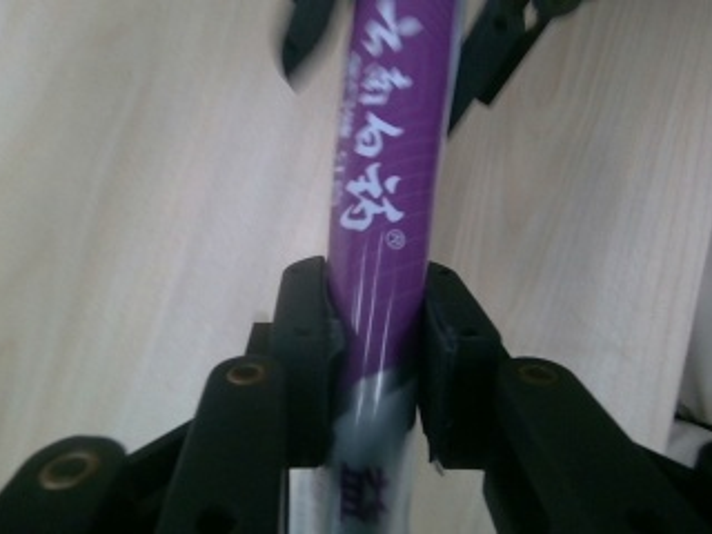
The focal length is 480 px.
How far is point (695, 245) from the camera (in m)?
0.18
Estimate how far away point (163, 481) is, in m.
0.07
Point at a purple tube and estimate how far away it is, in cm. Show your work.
Pixel: (403, 41)
Edges: (329, 259), (424, 269)
Size in the image = √((424 - 329)² + (269 - 259)²) = 96 px
Real size ≈ 1.7 cm
Depth = focal length × real size / size in the image = 480 × 1.7 / 96 = 8.5 cm
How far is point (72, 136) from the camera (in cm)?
19.0
